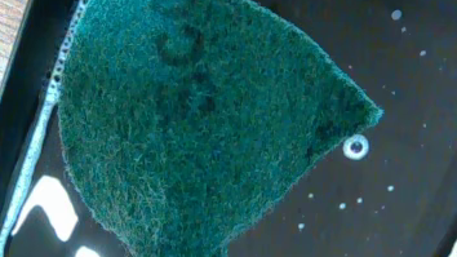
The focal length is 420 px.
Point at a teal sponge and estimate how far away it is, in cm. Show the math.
Position in the image: (209, 105)
Endpoints: (84, 15), (269, 208)
Apparent span = √((269 − 84)² + (208 − 15)²) = 267 px
Actual span ≈ 5.4 cm
Depth = focal length × actual span / apparent span = 420 × 5.4 / 267 = 8.5 cm
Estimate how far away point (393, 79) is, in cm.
15.8
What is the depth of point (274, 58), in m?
0.083
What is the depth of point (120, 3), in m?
0.086
